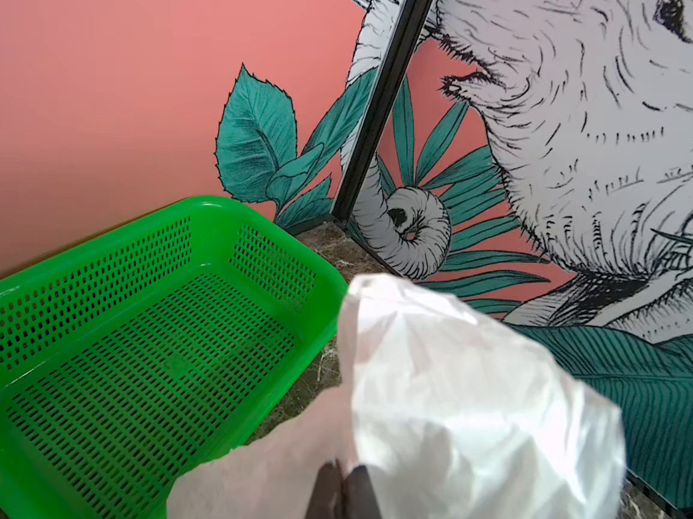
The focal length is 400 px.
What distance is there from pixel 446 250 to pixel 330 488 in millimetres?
697

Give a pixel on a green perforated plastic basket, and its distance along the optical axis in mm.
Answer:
(82, 287), 435 mm

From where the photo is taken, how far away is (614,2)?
0.501 meters

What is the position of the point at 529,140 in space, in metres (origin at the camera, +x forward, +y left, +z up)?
(0.609, -0.272, 0.167)

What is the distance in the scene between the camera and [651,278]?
1.830 feet

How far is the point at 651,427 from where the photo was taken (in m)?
0.614

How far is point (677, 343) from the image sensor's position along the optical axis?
0.561 m

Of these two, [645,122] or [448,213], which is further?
[448,213]

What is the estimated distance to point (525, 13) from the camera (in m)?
0.566

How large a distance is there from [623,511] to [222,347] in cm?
55.3

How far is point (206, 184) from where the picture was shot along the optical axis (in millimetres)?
563

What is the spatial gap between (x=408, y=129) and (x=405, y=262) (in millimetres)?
244

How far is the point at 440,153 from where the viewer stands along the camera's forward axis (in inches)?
27.85

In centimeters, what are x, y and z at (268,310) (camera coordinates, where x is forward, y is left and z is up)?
(57.6, 11.3, -6.8)

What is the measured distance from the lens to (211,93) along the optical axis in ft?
1.607

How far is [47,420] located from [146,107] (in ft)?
1.037

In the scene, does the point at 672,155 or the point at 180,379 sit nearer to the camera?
the point at 180,379

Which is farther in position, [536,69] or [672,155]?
[536,69]
